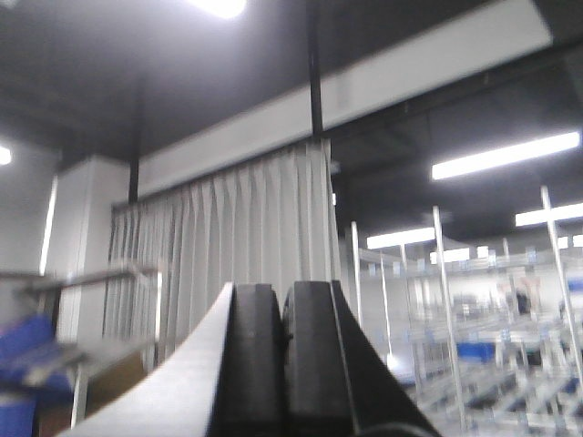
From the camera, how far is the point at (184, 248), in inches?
The camera sees the point at (184, 248) at a depth of 130.3 inches.
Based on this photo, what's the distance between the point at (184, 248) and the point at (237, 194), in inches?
The straight-line distance between the point at (184, 248) and the point at (237, 194) is 23.0 inches.
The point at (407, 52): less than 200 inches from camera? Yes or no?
Yes.
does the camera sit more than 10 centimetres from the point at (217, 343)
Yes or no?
No.
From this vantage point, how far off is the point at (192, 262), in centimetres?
Looking through the camera, the point at (192, 262) is about 321.4 centimetres away.
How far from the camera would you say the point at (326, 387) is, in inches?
In this image, the depth of the point at (326, 387) is roughly 2.9 inches.
